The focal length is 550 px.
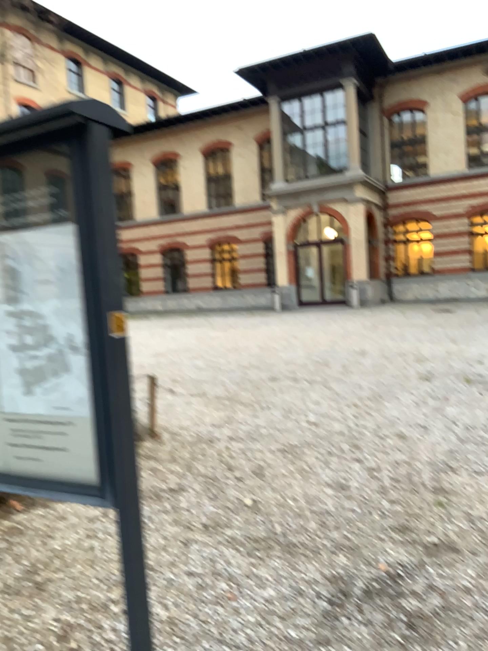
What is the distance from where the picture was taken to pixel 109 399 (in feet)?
5.24

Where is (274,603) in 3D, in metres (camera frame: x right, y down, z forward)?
(0.14, 1.29, 2.48)

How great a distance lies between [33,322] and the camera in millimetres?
1733

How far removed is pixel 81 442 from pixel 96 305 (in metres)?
0.44

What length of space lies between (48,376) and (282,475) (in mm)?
2614

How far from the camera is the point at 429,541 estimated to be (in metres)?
2.98

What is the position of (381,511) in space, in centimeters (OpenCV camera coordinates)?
(85, 119, 337)

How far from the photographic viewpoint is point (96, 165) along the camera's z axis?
5.18 ft

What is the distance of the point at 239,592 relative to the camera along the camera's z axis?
8.43ft

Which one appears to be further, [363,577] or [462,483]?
[462,483]

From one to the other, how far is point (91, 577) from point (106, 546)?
31 centimetres

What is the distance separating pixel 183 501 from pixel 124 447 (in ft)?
7.15

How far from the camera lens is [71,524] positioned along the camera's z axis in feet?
11.1

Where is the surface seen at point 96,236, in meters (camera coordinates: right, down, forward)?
(-0.42, -0.23, 1.57)

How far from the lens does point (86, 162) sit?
1.56 metres

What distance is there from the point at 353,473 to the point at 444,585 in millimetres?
1425

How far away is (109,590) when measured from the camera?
2.62m

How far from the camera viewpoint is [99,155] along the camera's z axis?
1586 mm

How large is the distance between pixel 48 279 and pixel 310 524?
228 cm
